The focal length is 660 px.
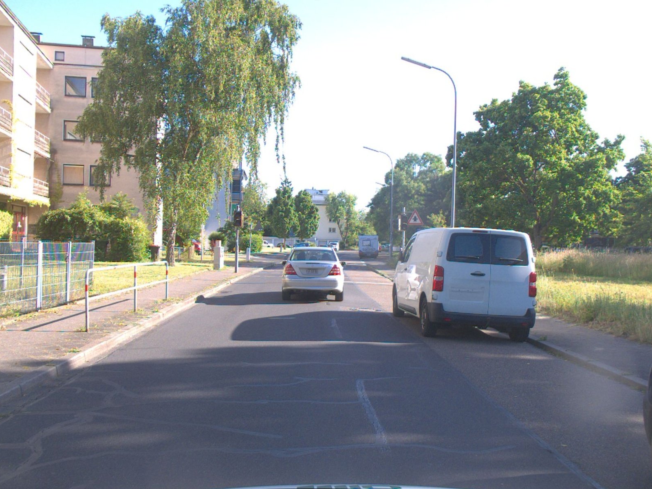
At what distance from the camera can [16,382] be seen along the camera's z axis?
272 inches

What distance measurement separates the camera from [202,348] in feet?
31.8

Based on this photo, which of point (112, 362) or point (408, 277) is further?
point (408, 277)

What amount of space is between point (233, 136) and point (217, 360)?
2081cm

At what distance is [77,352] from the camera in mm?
8713

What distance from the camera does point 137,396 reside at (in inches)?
260

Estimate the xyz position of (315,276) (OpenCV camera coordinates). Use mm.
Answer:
(-272, 782, 16743)

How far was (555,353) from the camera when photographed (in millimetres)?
10546

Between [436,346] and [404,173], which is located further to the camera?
[404,173]

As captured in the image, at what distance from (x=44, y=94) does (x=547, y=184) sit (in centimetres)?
3389

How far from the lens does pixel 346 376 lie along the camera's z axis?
7.68 meters

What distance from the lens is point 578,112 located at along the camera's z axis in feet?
156

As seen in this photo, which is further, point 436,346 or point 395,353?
point 436,346

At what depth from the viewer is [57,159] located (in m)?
42.8

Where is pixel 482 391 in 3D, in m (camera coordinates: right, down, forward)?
(1.71, 1.54, 7.25)

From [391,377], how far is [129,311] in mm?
7534

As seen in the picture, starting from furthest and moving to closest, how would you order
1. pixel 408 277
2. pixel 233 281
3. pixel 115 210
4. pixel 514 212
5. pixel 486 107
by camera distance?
1. pixel 486 107
2. pixel 514 212
3. pixel 115 210
4. pixel 233 281
5. pixel 408 277

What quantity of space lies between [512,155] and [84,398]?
41115mm

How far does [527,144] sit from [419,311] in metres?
35.2

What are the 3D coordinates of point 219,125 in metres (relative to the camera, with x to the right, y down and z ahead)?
(-4.54, -4.85, 28.00)

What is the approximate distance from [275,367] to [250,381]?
3.04ft

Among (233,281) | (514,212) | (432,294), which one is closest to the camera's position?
(432,294)

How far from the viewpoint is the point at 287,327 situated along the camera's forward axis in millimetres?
12158
